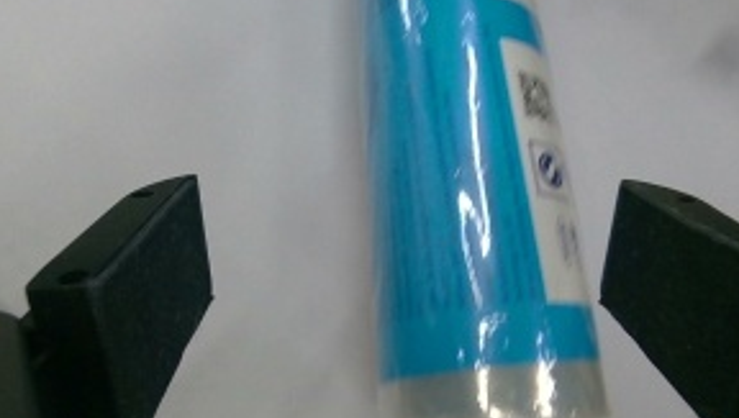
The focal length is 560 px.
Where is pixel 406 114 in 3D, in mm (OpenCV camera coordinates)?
(10, -26, 153)

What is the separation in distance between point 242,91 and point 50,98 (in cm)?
6.8

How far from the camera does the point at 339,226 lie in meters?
0.190

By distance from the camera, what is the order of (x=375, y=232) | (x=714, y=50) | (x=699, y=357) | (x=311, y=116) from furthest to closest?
(x=714, y=50) > (x=311, y=116) > (x=375, y=232) > (x=699, y=357)

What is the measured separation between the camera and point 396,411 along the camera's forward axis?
0.136 meters

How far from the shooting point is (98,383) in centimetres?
7.3

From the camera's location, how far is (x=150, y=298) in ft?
0.274

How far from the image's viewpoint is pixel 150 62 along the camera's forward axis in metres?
0.210

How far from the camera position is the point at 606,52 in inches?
8.99

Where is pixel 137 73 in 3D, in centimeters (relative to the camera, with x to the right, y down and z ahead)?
(-8.6, -5.0, 20.7)

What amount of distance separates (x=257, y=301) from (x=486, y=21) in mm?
109

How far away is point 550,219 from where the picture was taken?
0.137 metres

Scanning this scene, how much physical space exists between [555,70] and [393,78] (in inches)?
3.70

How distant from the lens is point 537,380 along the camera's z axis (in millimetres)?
123

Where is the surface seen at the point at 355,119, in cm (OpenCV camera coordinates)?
(-0.5, -3.3, 20.6)

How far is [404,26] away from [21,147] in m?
0.137

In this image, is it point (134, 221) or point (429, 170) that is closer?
point (134, 221)

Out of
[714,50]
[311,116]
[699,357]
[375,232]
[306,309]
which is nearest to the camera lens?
[699,357]

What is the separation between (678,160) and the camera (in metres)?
0.212

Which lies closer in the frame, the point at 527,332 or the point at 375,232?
the point at 527,332

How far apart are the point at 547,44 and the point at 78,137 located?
0.597 ft

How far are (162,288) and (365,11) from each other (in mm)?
125

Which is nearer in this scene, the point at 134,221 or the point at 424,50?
the point at 134,221
